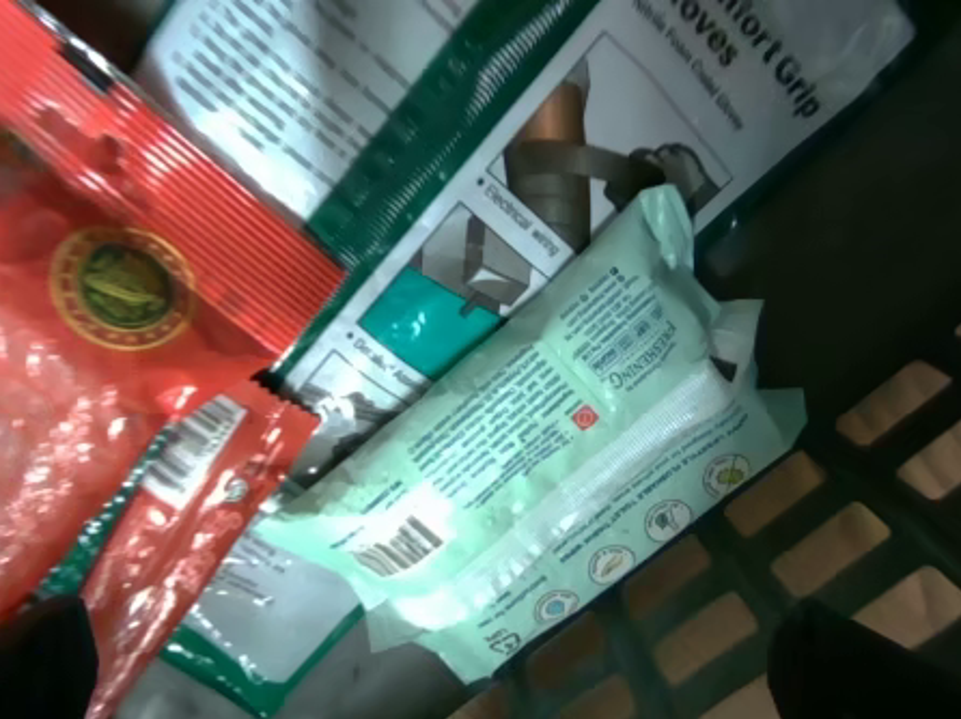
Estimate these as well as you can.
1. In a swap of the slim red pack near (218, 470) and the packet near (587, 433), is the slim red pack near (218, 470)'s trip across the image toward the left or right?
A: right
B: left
A
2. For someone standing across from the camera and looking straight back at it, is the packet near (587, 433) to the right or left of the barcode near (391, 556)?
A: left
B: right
A
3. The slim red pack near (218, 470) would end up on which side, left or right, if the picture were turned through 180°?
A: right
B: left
A
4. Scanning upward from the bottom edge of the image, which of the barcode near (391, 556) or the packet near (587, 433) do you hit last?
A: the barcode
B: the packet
B
